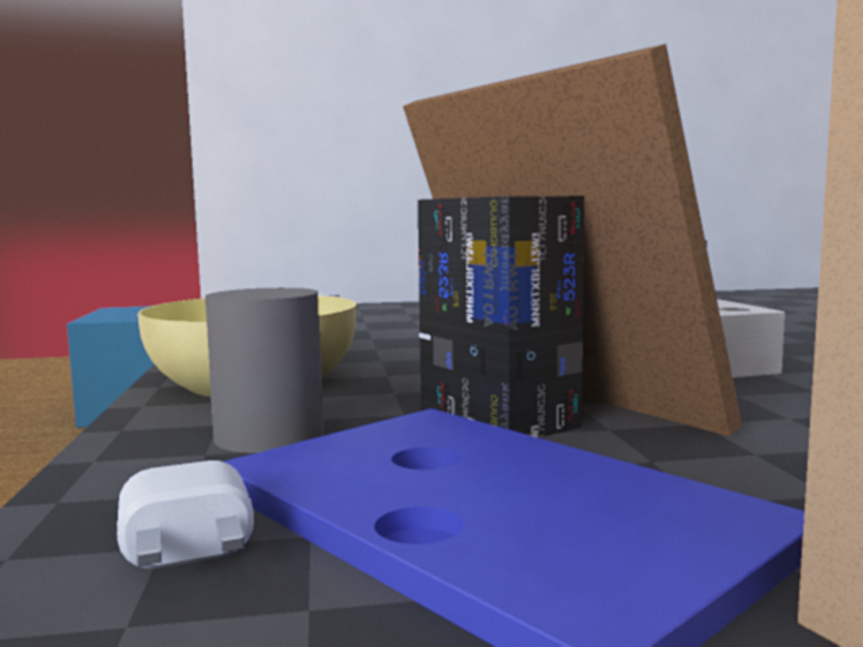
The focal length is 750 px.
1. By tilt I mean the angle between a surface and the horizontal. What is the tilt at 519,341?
90°.
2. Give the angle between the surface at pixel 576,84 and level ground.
69°.
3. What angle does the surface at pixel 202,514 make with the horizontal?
90°.
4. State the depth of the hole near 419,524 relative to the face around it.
0.7 cm.
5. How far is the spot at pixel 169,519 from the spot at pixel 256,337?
11.2 cm.
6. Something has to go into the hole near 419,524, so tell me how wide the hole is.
2.7 cm.
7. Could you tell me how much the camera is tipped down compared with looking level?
9°.
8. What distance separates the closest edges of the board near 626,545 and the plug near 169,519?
0.8 cm.
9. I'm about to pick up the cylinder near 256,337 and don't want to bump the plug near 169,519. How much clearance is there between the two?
7.4 cm.
